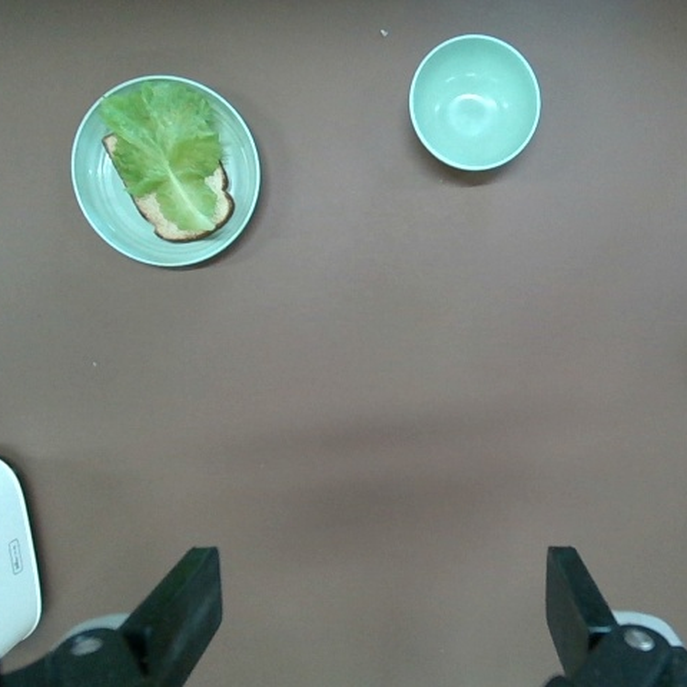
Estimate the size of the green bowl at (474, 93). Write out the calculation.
Actual size ≈ 13.3 cm
Opposite edges: (475, 35), (475, 169)
Apparent size = 169 - 35 = 134 px
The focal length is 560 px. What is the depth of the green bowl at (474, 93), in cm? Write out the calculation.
Distance = focal length × actual size / apparent size = 560 × 13.3 / 134 = 55.6 cm
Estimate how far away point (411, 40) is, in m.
0.607
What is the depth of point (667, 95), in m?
0.622
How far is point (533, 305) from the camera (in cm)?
64.3
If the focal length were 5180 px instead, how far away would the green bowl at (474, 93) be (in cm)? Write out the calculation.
Distance = focal length × actual size / apparent size = 5180 × 13.3 / 134 = 514.1 cm
